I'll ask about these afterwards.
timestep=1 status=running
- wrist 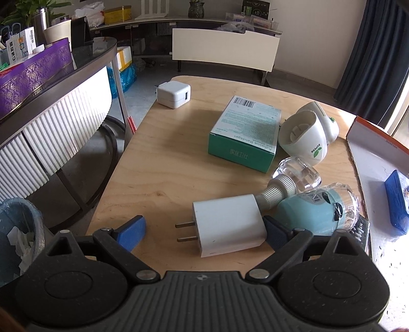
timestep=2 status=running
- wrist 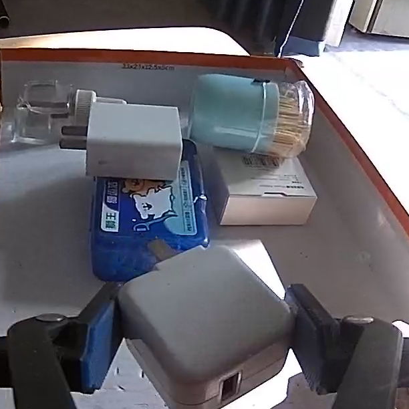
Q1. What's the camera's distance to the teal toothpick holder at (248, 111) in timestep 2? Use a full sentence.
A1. The camera depth at the teal toothpick holder at (248, 111) in timestep 2 is 28.5 cm.

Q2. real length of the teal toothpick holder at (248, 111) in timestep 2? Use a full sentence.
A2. Lengthwise, the teal toothpick holder at (248, 111) in timestep 2 comes in at around 7.3 cm.

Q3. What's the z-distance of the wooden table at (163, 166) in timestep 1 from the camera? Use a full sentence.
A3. The wooden table at (163, 166) in timestep 1 is at a depth of 19.5 cm.

